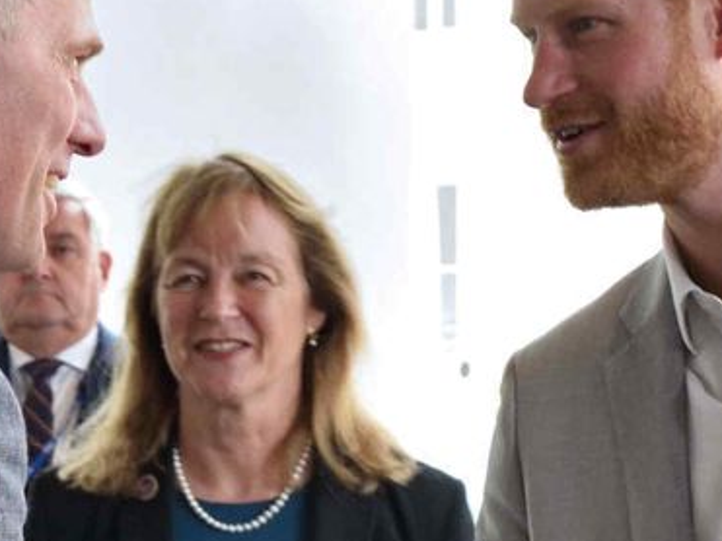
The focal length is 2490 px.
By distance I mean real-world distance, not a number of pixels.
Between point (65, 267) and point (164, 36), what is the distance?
1.08m

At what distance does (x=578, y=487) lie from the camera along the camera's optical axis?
220 cm

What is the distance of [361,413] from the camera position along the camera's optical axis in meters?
3.50

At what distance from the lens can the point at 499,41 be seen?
10426 millimetres

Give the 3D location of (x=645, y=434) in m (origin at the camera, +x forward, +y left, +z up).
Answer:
(2.17, -0.25, -0.14)

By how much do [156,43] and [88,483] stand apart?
204cm

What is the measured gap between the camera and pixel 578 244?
31.4 feet

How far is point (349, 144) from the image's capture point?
5.72 meters

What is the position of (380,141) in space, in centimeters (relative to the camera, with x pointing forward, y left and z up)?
(580, -4, 30)

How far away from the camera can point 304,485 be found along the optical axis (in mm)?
3371

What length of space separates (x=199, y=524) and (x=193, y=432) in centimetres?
16

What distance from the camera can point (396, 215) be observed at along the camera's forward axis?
5878 millimetres

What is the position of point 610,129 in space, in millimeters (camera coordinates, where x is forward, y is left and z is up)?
(2246, -223, 126)

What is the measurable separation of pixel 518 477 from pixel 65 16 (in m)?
0.76

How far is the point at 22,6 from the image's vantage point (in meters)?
1.71

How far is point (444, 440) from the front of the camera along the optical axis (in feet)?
28.5

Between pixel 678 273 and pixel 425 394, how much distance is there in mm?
4212

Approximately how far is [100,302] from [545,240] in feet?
17.0
